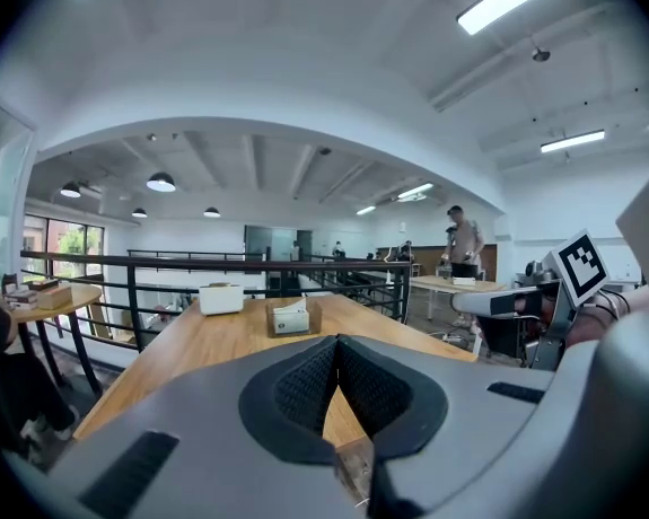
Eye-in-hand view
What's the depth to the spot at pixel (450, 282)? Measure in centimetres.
201.0 centimetres
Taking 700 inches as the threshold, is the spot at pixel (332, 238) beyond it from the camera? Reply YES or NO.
NO
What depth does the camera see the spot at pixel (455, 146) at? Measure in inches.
88.6 inches
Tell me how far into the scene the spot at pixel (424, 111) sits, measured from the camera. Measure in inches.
77.8 inches
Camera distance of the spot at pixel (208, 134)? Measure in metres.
3.246 metres
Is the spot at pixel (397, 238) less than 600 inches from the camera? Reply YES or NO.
YES
